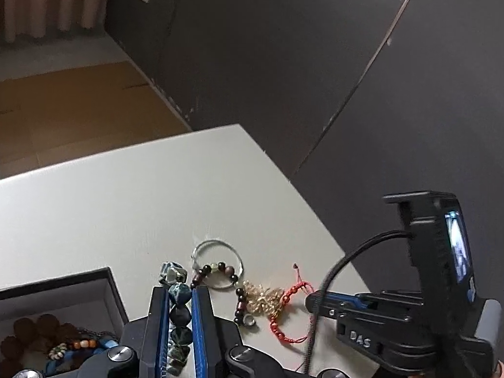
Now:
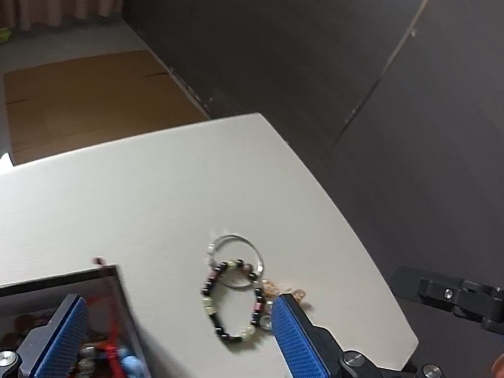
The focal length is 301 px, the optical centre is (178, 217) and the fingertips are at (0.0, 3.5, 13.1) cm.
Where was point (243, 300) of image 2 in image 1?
[226, 300]
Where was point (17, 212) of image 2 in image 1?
[10, 221]
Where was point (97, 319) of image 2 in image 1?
[90, 319]
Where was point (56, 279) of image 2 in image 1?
[52, 282]
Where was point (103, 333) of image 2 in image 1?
[96, 332]
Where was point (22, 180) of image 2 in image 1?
[14, 191]
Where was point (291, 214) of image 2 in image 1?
[270, 219]
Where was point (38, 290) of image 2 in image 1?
[36, 293]
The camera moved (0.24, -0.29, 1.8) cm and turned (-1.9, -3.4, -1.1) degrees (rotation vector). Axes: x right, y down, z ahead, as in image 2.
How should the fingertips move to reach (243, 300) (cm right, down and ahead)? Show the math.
Same point in image 1: (226, 300)
Lens distortion: small
With the camera's turn undone = (226, 300) rotated by (1.9, 3.4, 1.1) degrees = (242, 291)
Disparity in y = 291 - 300 = -9 px, too small to triangulate
Depth ≈ 23.9 cm
Right of the camera ≈ 5.4 cm
Down from the camera ≈ 6.9 cm
From the fingertips = (right, down, depth) - fingertips = (5.4, 6.9, 23.9) - (0.0, 3.5, 13.1) = (5.4, 3.4, 10.8) cm
Between the fingers? no
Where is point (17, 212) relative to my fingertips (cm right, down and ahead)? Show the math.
Same point in image 1: (10, 221)
Lens distortion: too large to triangulate
Depth ≈ 23.8 cm
Right of the camera ≈ -14.2 cm
Down from the camera ≈ -0.4 cm
From the fingertips = (right, down, depth) - fingertips = (-14.2, -0.4, 23.8) - (0.0, 3.5, 13.1) = (-14.2, -3.9, 10.7) cm
Between the fingers? no
